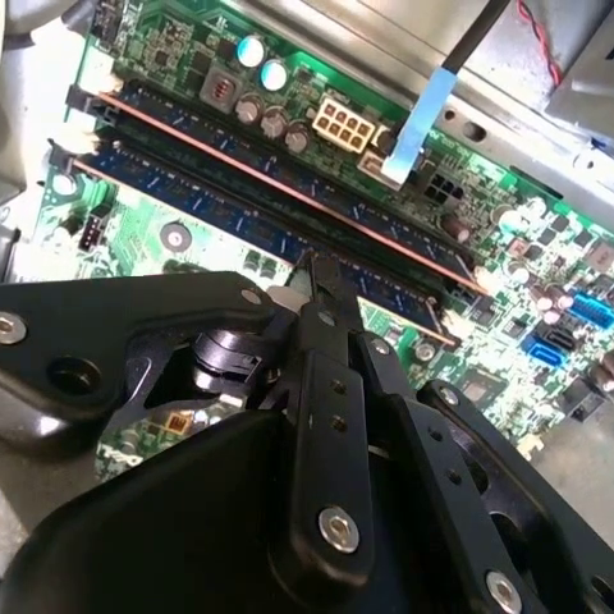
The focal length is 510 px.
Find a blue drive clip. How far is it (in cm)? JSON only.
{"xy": [425, 114], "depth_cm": 15.7}
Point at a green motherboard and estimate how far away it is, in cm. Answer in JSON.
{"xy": [535, 252], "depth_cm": 19.7}
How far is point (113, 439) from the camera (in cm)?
24.4
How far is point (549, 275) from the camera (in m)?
0.203
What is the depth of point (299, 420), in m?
0.079
